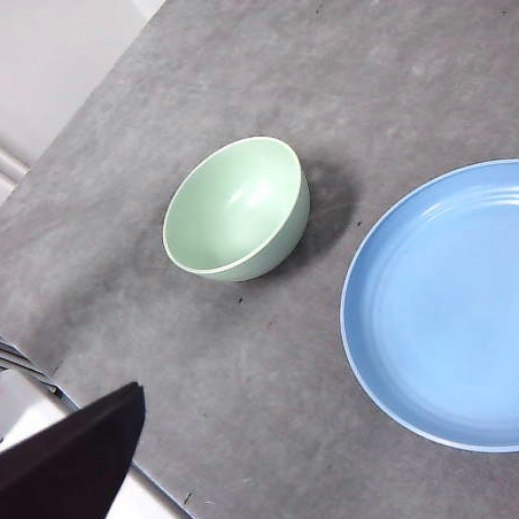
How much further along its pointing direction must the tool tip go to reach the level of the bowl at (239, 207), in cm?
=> Roughly 37.7 cm.
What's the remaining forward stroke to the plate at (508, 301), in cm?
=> Roughly 20.6 cm.
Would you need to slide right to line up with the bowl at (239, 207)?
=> No.
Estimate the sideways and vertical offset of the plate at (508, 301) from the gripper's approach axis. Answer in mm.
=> Right: 113 mm, then down: 68 mm.
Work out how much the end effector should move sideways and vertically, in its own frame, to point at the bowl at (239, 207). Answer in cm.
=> Left: 9.0 cm, then down: 4.6 cm.
